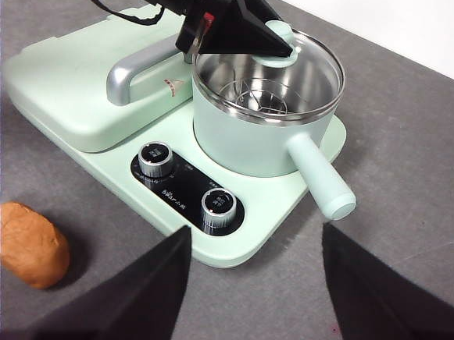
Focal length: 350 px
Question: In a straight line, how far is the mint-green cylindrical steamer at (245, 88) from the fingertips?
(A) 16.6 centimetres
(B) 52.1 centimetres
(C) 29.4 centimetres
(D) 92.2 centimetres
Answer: C

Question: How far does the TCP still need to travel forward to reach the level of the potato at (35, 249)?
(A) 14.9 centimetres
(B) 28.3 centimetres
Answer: A

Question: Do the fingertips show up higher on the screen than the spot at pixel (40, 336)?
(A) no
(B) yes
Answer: B

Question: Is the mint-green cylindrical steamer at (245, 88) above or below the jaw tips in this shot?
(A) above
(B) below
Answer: A

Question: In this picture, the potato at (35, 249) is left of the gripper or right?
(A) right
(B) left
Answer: B

